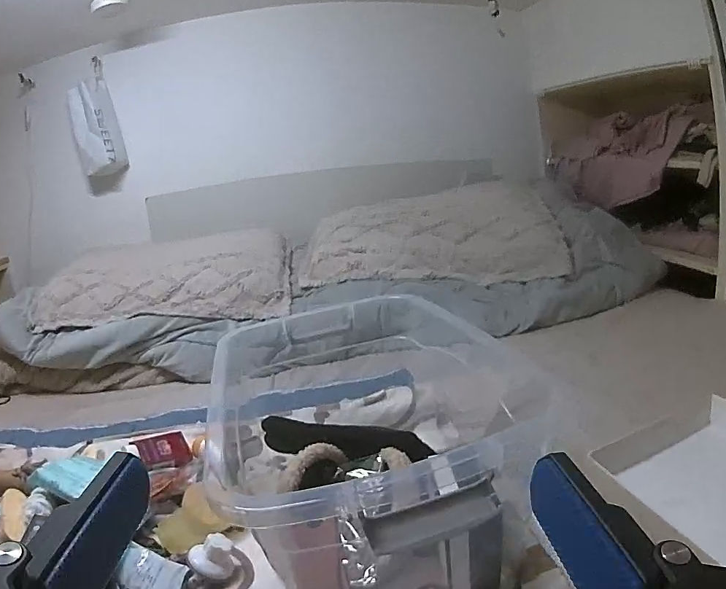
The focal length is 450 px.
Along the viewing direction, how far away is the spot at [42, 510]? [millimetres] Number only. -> 403
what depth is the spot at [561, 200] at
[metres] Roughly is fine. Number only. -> 1.21
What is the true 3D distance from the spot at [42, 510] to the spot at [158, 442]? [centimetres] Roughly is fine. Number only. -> 22
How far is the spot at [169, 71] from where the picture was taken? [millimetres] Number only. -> 1208
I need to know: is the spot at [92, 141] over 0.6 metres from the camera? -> Yes.
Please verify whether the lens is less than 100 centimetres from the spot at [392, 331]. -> Yes.
